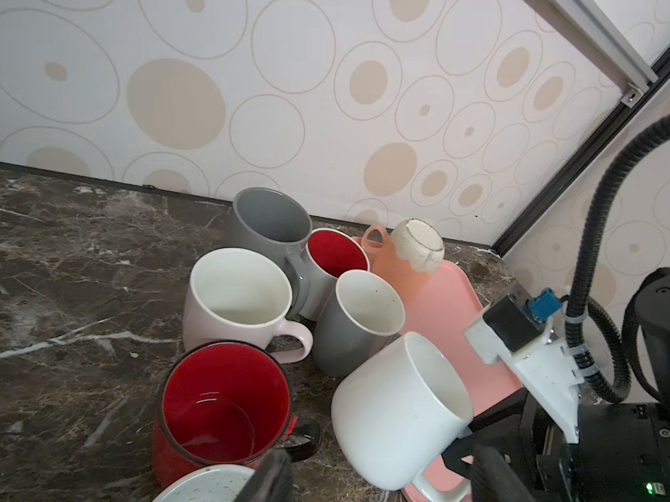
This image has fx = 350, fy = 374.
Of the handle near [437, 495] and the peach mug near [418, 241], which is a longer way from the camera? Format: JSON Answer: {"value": "peach mug"}
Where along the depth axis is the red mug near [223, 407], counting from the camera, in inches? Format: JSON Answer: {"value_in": 12.6}
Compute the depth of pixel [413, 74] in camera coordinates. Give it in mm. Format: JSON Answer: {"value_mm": 519}
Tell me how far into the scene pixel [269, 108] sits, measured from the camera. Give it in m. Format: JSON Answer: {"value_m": 0.501}
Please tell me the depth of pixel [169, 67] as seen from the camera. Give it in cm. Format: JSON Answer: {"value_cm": 43.8}
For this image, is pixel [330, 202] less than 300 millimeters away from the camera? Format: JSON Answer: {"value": false}
